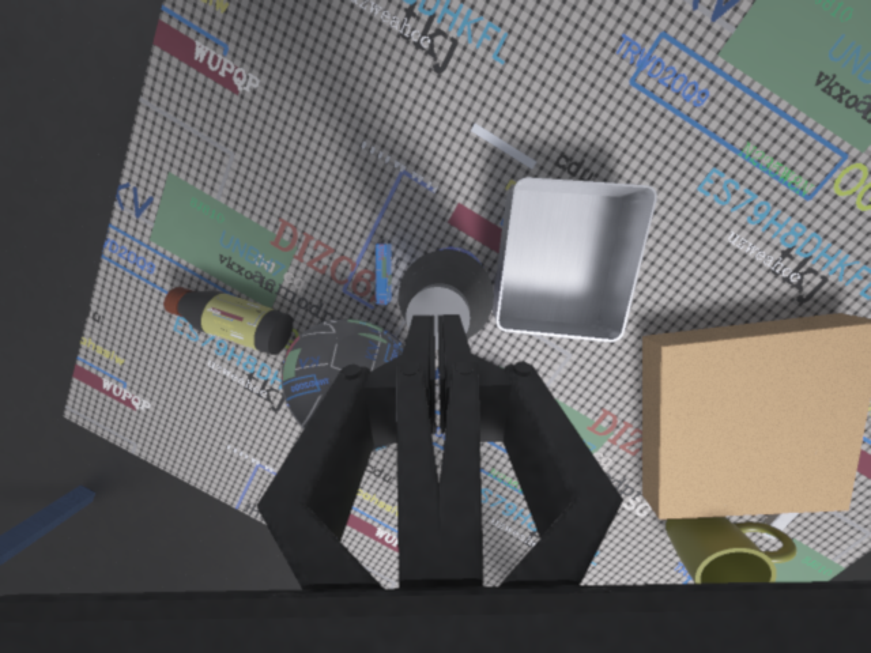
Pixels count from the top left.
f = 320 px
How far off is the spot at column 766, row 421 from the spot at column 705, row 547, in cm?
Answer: 13.9
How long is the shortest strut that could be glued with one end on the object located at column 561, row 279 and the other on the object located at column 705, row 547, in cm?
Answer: 23.9
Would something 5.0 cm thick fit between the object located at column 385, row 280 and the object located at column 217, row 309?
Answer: yes
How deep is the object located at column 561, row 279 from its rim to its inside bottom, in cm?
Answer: 5.0
